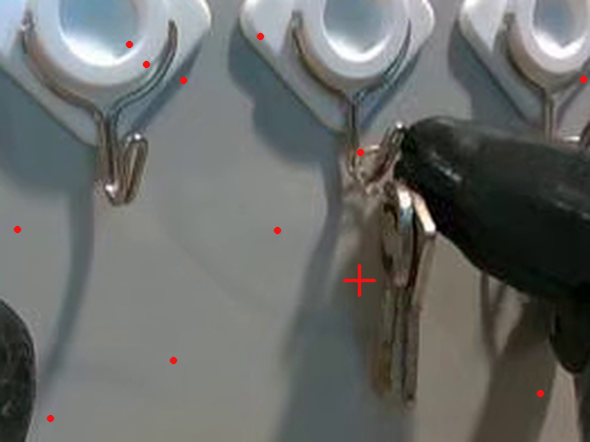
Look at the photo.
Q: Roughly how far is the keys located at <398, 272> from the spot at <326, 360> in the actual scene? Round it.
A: 3 centimetres
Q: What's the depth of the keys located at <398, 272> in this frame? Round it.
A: 23 centimetres
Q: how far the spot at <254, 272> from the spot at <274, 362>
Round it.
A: 2 centimetres
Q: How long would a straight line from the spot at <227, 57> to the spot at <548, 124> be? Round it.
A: 10 centimetres
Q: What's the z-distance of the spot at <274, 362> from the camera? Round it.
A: 22 centimetres
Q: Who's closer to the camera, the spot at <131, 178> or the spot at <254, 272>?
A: the spot at <131, 178>
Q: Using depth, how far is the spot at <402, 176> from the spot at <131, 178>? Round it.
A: 7 centimetres
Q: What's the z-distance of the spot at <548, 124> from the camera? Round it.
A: 25 centimetres
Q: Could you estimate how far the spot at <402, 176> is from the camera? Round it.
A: 21 centimetres
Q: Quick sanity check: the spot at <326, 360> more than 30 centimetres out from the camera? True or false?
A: false
